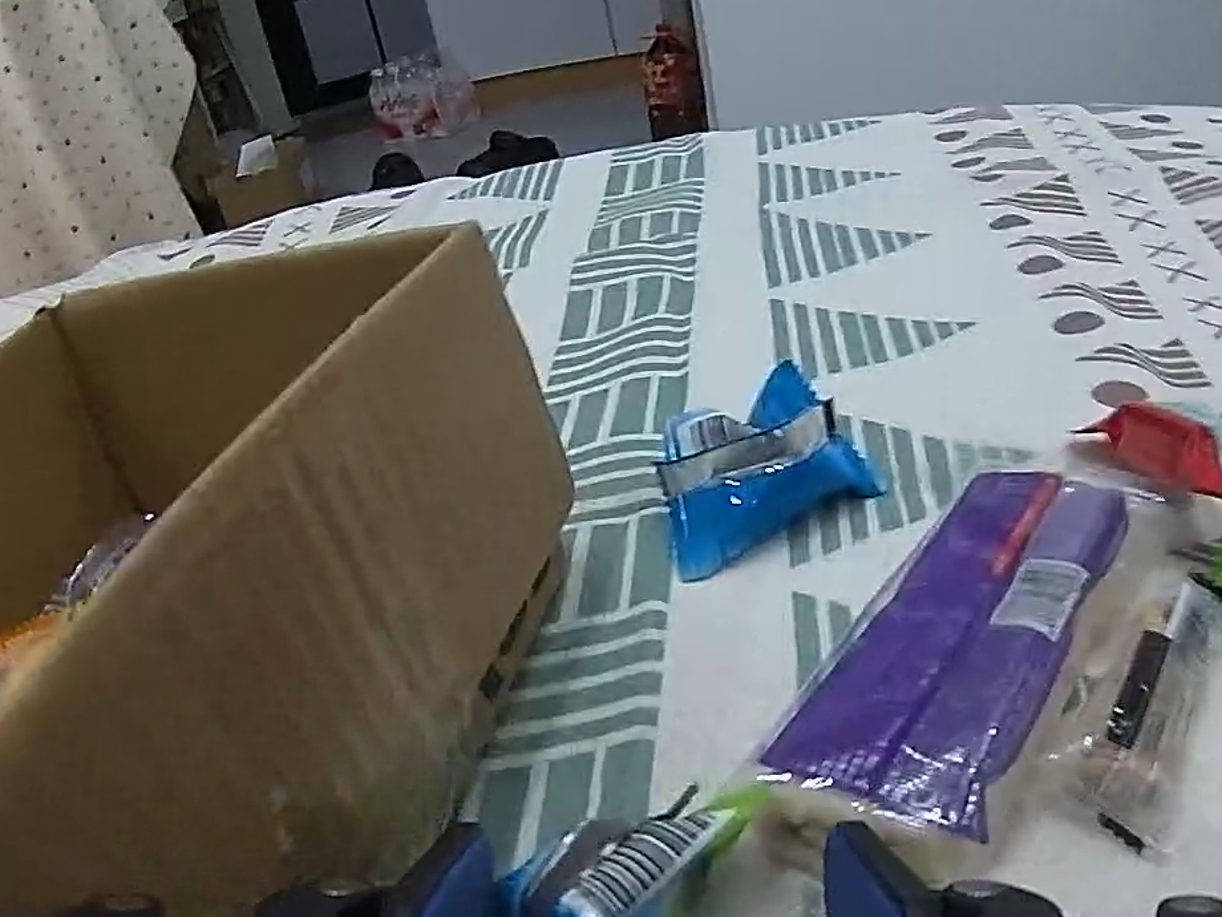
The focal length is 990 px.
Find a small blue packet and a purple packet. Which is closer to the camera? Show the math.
Small blue packet: at (735, 479), depth: about 24.7 cm
Purple packet: at (926, 706), depth: about 17.6 cm
Comparison: 17.6 < 24.7
Closer to the camera: purple packet
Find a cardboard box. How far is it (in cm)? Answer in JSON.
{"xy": [276, 694], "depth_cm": 13.6}
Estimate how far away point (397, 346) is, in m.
0.169
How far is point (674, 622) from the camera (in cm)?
23.7
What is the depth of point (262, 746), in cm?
13.3
